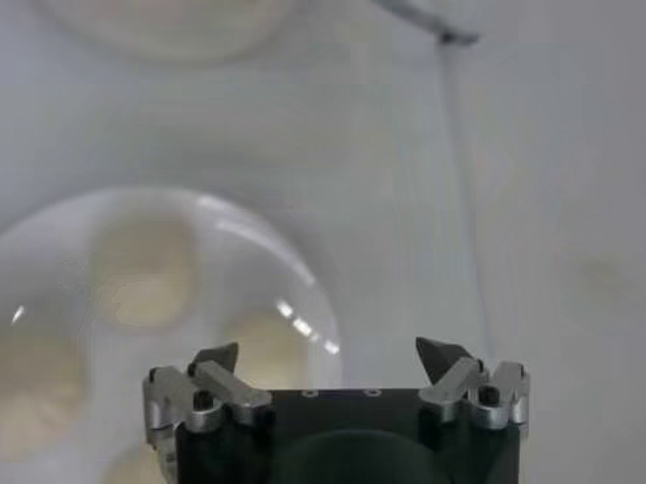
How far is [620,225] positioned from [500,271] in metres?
0.140

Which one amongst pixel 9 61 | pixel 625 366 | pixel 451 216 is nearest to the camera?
pixel 9 61

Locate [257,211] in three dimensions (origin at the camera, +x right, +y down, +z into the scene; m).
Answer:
(-0.063, -0.029, 0.410)

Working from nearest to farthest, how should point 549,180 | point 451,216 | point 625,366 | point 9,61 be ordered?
point 9,61, point 625,366, point 549,180, point 451,216

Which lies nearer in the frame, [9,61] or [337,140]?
[9,61]

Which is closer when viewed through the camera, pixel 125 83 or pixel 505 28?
pixel 125 83

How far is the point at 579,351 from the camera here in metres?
0.439

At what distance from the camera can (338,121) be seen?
473mm

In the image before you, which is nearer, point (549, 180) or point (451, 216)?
point (549, 180)

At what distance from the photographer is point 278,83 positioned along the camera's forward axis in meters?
0.444

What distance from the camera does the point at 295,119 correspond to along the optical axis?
44.7 cm

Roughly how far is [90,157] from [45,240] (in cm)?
8.2

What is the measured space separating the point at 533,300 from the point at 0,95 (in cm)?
53.4

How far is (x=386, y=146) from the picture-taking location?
0.500 metres

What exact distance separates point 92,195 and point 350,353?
0.896ft

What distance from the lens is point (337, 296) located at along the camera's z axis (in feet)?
1.434

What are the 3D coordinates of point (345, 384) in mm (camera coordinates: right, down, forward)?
(22, 141, 426)

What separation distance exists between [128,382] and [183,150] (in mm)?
201

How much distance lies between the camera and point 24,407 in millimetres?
294

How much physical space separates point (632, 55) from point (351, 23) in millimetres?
279

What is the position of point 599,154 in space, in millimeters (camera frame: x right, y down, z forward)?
(260, -82, 414)

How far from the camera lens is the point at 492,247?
0.523 meters

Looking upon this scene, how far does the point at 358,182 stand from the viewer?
47.4cm
